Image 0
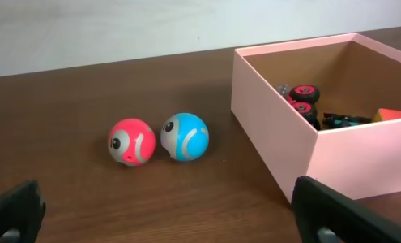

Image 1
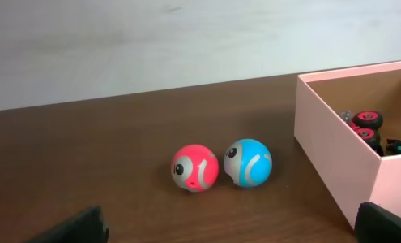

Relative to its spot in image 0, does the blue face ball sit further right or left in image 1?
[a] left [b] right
b
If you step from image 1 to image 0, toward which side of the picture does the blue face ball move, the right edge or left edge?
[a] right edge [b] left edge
b
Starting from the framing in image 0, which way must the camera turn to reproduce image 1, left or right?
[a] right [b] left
b
